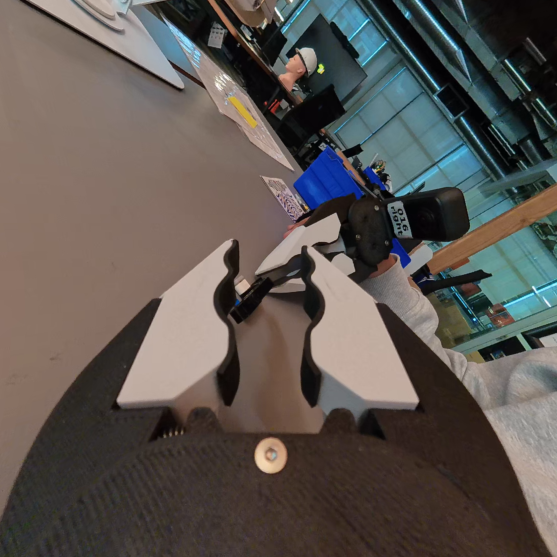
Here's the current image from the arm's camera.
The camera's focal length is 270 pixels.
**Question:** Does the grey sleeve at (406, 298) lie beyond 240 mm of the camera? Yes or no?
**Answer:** Yes.

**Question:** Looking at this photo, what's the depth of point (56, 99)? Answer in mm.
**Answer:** 182 mm.

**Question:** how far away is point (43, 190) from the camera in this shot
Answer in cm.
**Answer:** 13.9 cm.

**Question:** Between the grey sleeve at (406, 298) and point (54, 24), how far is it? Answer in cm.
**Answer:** 46.3 cm.

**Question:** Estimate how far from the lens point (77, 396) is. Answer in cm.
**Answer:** 6.4 cm.

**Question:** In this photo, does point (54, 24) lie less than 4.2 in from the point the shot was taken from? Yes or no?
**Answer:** No.

